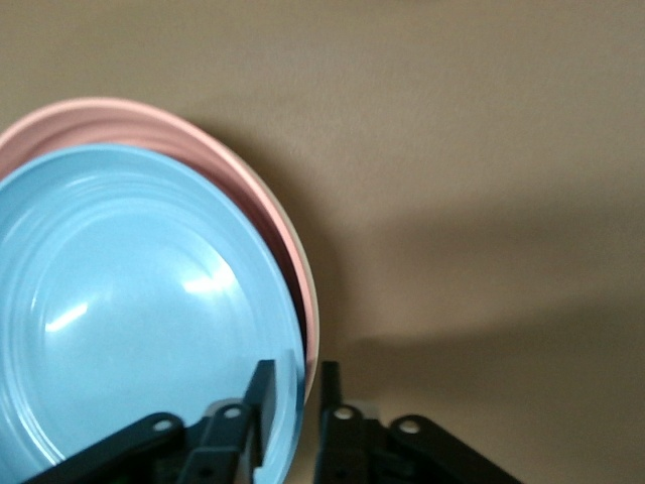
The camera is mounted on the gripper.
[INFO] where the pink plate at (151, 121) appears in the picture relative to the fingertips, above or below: Above.
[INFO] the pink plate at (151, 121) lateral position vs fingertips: 68 mm to the left.
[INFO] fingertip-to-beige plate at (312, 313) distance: 31 mm.
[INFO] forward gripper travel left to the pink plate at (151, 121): 26 mm.
